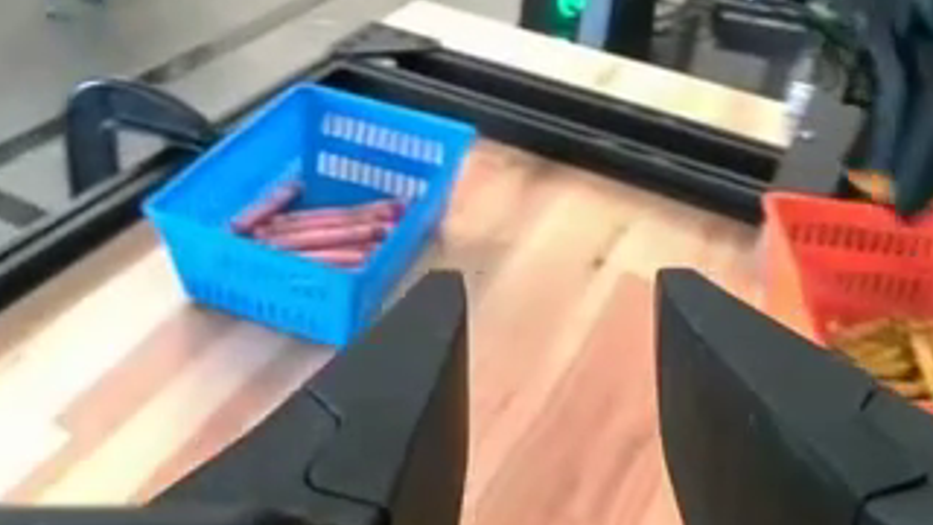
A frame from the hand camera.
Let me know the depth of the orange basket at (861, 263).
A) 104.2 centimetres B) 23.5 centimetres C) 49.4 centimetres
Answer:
C) 49.4 centimetres
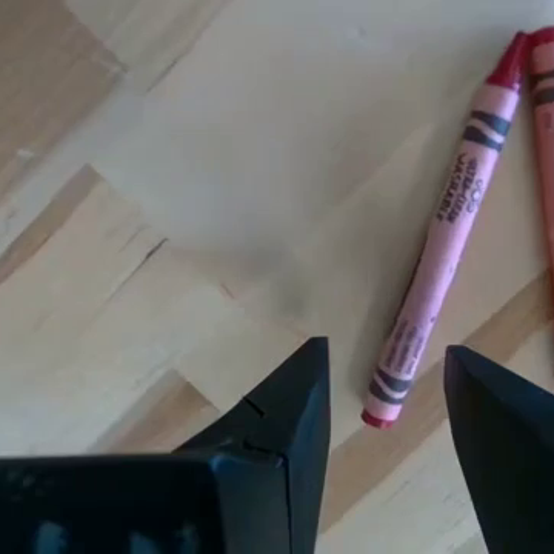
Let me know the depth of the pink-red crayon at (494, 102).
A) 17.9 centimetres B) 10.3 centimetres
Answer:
B) 10.3 centimetres
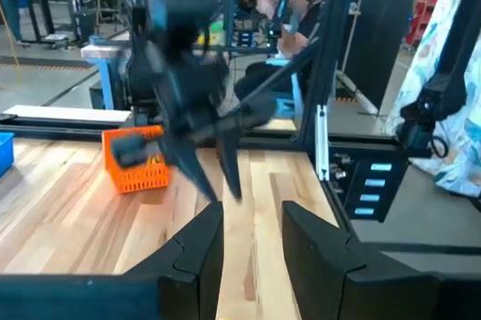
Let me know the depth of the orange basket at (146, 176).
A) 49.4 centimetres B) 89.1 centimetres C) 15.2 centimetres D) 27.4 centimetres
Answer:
A) 49.4 centimetres
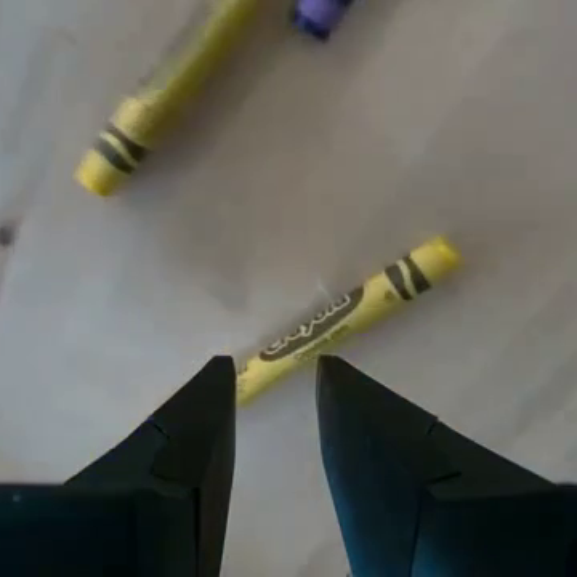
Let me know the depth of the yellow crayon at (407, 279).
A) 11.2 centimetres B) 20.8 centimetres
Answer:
A) 11.2 centimetres
